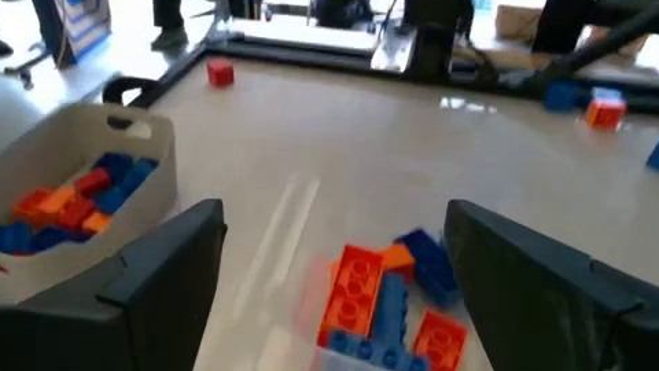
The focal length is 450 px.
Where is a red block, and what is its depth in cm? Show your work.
Location: (92, 183)
Endpoints: (75, 189), (108, 176)
Size in the image = √((108 − 75)² + (189 − 176)²) = 35 px
Real size ≈ 3.3 cm
Depth = focal length × real size / size in the image = 450 × 3.3 / 35 = 42.4 cm
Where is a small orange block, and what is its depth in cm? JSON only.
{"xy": [604, 113], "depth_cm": 55.1}
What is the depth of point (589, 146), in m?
0.529
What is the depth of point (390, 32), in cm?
77.6
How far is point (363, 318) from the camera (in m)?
0.302
